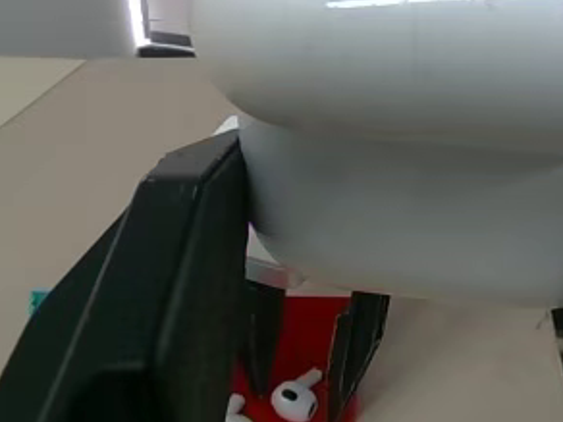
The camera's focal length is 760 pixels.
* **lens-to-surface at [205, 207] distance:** 8.4 centimetres
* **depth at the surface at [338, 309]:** 31.9 centimetres
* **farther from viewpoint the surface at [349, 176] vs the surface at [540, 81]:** The surface at [349, 176]
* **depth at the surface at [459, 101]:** 7.3 centimetres
